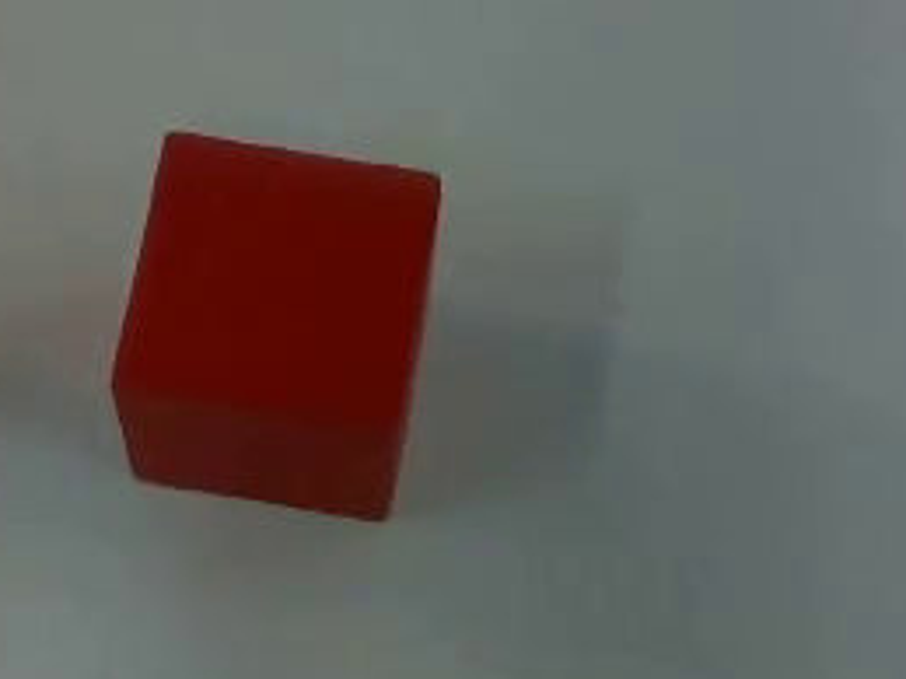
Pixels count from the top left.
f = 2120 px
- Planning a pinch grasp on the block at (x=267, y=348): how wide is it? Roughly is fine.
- 5cm.
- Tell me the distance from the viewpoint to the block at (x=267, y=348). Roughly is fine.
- 35cm.
